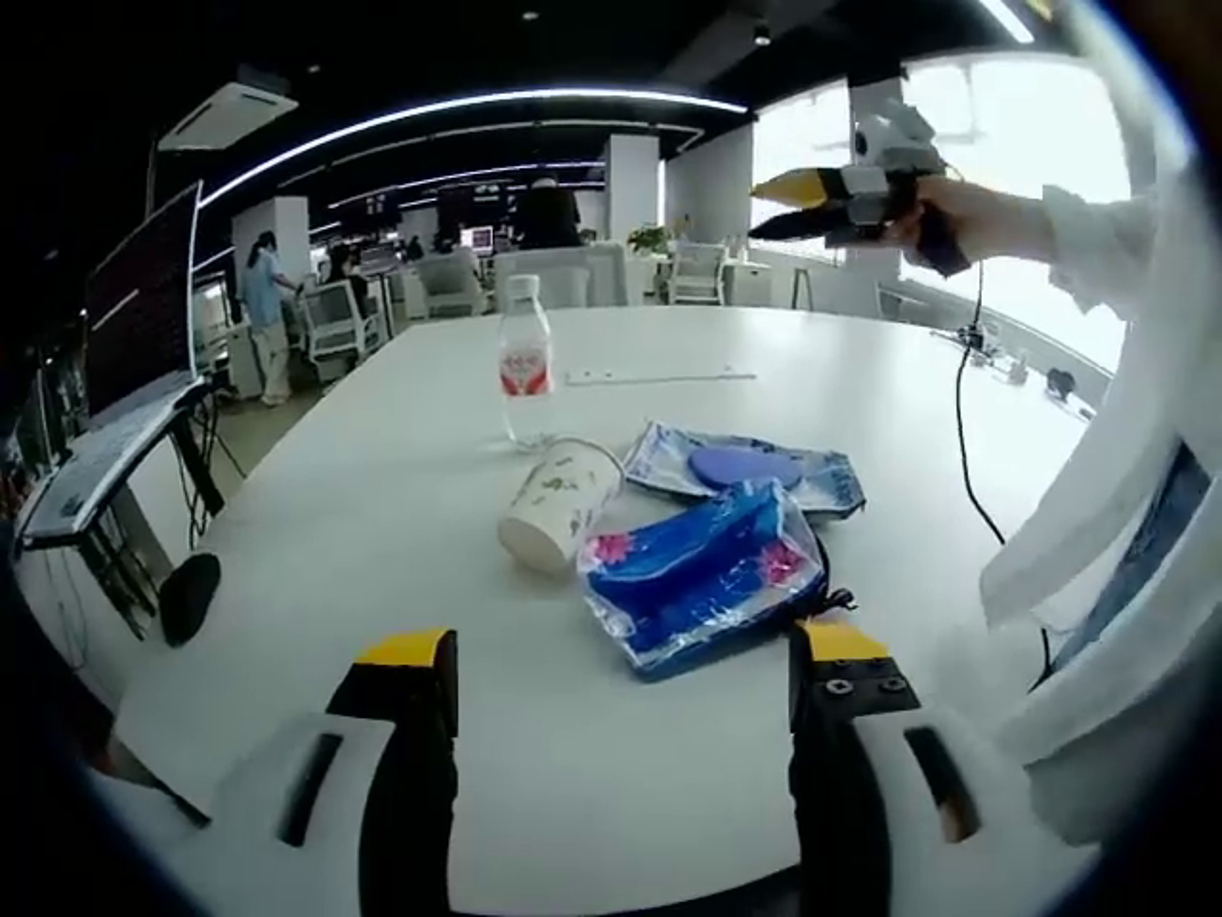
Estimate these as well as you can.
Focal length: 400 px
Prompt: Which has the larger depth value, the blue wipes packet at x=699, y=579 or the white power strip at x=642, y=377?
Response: white power strip

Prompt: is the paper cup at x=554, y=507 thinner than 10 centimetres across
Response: yes

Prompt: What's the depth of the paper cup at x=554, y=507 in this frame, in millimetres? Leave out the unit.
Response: 247

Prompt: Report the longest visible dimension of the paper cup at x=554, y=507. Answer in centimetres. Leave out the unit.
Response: 9.8

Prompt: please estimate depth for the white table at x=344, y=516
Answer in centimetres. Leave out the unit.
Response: 30.9

